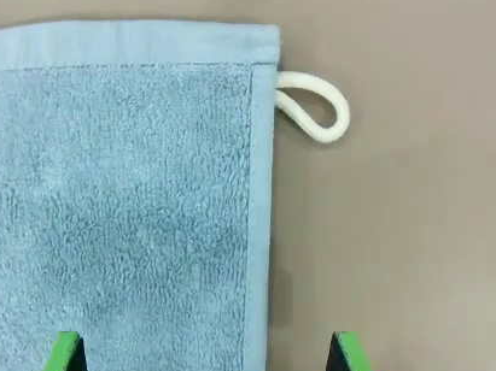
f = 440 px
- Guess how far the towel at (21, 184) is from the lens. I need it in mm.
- About 161 millimeters.
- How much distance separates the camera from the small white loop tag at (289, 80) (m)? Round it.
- About 0.14 meters.
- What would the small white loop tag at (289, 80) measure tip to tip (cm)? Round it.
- About 3 centimeters.
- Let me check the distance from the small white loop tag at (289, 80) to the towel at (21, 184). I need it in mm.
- About 107 millimeters.
